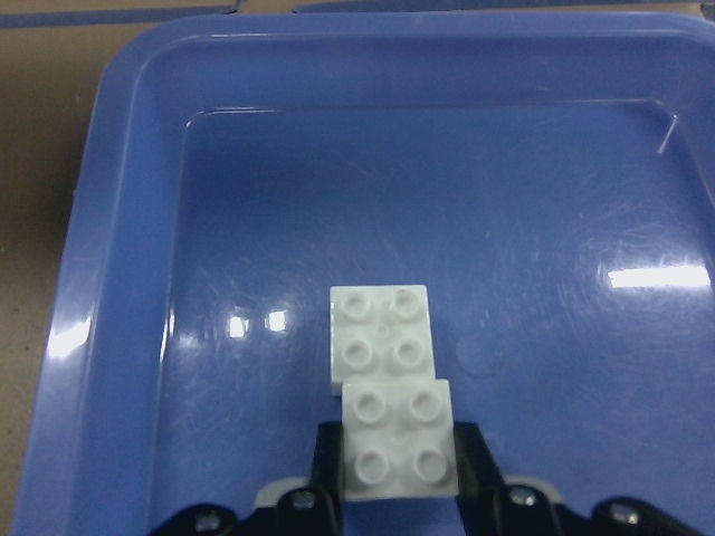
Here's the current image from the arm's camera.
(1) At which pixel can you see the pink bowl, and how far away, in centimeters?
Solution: This image doesn't seem to have a pink bowl in it.
(2) Straight-line distance, the point at 313,40 to the point at 362,37? Reply in plain English.
Solution: Best guess: 2.0 cm.
(3) quick q: the point at 266,252 under 40 cm from the cam?
Solution: Yes.
(4) Give a pixel on the blue tray, and its distance along the optical axis in centimeters.
Solution: 124,280, 17.1 cm
